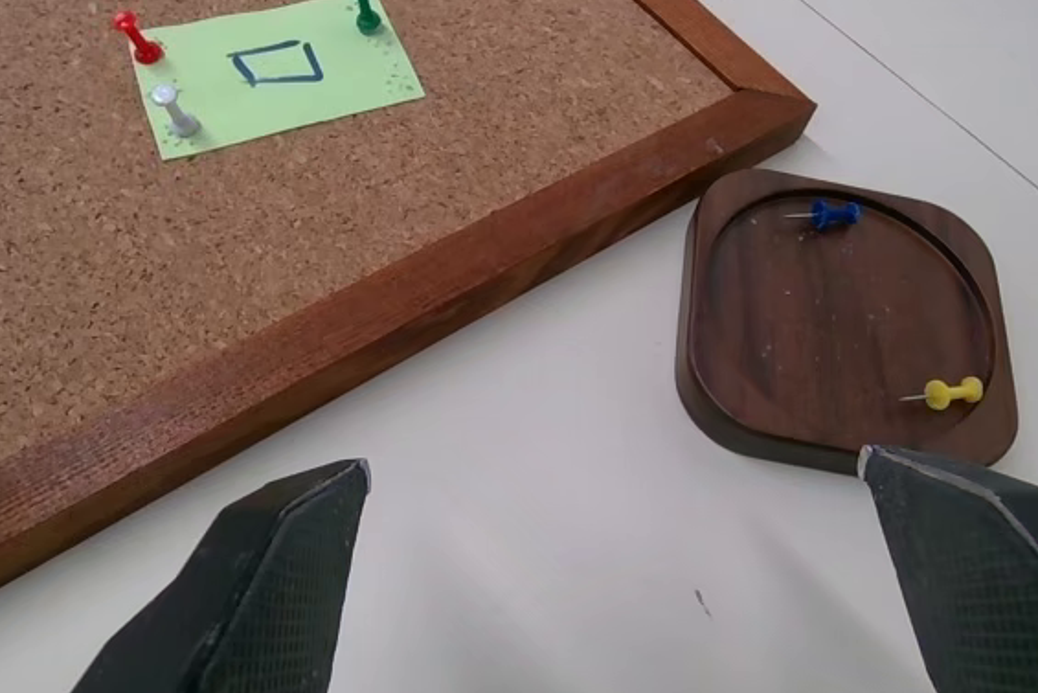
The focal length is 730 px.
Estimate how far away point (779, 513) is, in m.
0.178
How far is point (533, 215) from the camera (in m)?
0.195
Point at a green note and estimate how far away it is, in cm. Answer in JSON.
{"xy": [278, 74], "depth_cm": 21.0}
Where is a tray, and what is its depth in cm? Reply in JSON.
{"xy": [842, 317], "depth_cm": 19.6}
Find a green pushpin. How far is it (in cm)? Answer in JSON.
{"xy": [362, 4], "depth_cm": 21.5}
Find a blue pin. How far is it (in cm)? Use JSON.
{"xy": [827, 215], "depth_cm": 20.7}
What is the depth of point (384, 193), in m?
0.196
